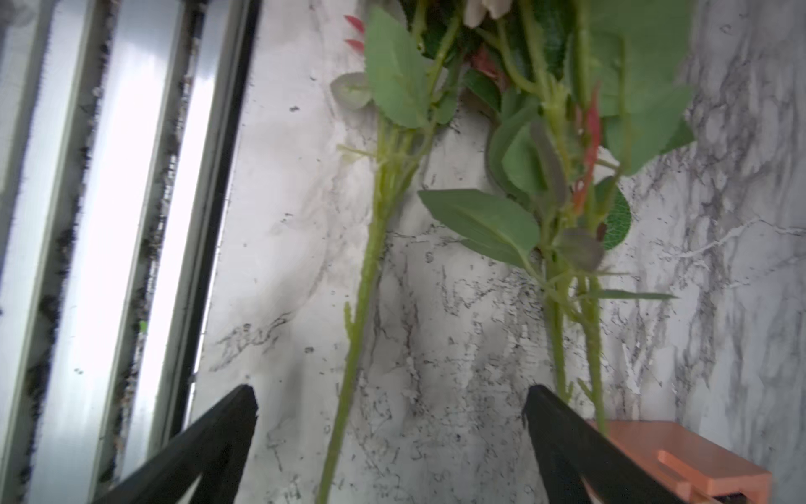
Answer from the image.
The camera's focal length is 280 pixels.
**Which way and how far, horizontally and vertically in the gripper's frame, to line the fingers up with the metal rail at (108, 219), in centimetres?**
12 centimetres to the left; 4 centimetres up

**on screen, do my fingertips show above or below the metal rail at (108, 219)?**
below

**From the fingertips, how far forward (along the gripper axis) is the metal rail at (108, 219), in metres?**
0.05 metres

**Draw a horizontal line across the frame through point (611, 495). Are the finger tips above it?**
yes

